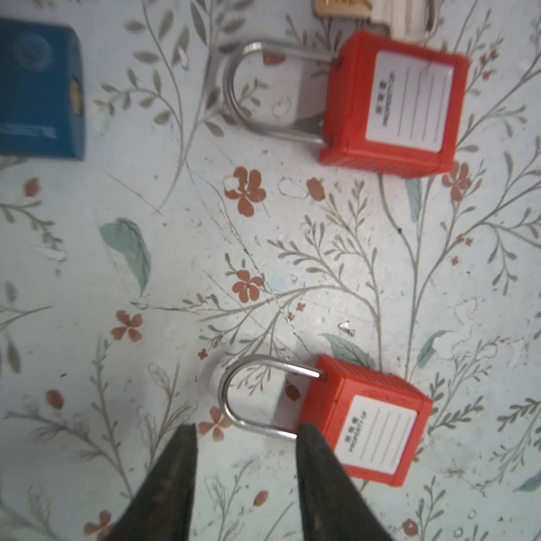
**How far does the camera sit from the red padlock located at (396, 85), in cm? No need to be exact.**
Approximately 10 cm

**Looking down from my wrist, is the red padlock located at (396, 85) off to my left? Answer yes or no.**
No

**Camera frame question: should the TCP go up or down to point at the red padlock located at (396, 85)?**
Up

